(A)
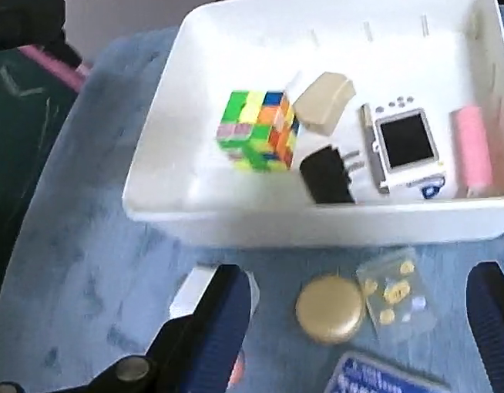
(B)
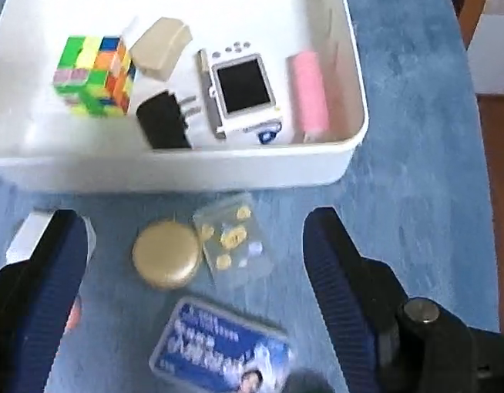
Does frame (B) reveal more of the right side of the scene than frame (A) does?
Yes
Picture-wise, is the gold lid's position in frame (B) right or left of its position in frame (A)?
Left
